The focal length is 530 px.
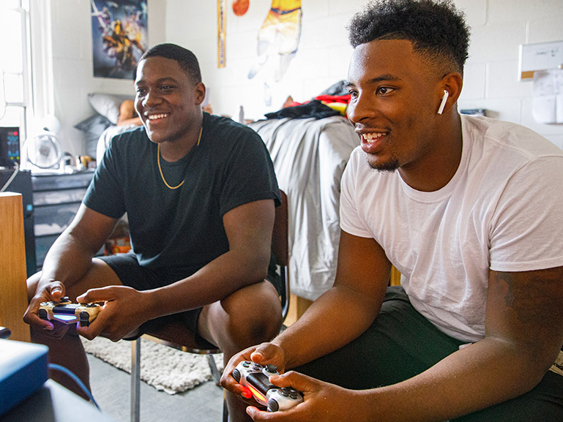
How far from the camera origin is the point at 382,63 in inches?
39.6

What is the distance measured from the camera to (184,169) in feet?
5.25

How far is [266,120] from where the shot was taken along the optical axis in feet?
8.90

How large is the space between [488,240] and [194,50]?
408 centimetres

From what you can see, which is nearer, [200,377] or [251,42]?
[200,377]

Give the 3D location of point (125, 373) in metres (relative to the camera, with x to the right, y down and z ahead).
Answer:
(-0.61, 0.64, 2.06)

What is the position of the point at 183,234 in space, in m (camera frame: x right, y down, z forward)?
(-0.29, 0.07, 1.56)

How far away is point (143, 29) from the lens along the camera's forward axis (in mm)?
4631

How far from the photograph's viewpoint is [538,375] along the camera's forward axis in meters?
0.87

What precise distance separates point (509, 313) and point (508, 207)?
180mm

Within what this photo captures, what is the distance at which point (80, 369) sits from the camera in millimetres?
1499

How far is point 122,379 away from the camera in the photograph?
2.01 metres

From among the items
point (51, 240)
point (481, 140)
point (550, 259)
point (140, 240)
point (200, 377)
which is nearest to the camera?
point (550, 259)

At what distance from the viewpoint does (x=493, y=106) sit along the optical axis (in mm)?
3068

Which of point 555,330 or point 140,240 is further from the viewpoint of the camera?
point 140,240

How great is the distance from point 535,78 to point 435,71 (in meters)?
2.20

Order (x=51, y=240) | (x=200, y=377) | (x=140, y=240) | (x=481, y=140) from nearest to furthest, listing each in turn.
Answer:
(x=481, y=140), (x=140, y=240), (x=200, y=377), (x=51, y=240)

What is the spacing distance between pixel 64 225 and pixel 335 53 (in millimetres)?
2125

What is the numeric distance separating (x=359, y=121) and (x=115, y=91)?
3.84 m

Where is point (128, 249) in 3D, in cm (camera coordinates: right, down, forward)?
(-104, 26, 357)

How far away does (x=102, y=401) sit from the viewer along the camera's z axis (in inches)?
72.2

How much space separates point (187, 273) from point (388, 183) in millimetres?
688
